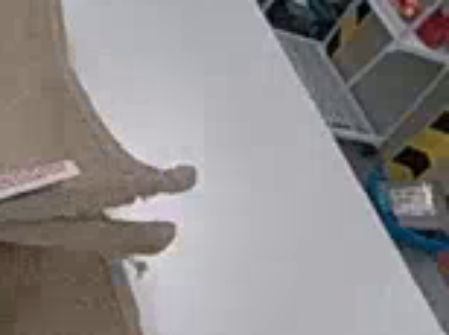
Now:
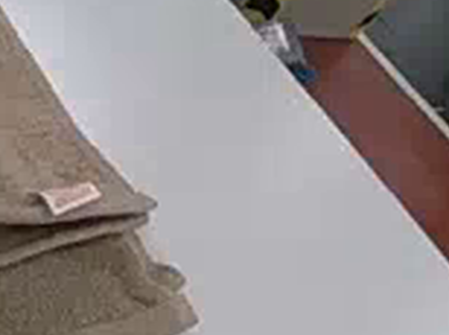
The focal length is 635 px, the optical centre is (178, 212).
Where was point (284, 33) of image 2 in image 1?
[431, 195]
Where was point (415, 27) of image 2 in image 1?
out of view
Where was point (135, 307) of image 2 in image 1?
out of view
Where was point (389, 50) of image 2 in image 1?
out of view
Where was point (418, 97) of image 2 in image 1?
out of view
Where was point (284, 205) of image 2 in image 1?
out of view
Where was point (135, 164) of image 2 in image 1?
out of view
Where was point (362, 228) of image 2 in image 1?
out of view
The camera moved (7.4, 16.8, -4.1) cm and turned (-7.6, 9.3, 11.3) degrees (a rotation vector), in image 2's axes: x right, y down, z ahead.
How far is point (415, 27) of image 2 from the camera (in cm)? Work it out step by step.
In image 1: out of view, so can't triangulate
Estimated depth: about 376.4 cm
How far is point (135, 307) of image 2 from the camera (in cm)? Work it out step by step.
In image 1: out of view, so can't triangulate
Estimated depth: about 28.1 cm
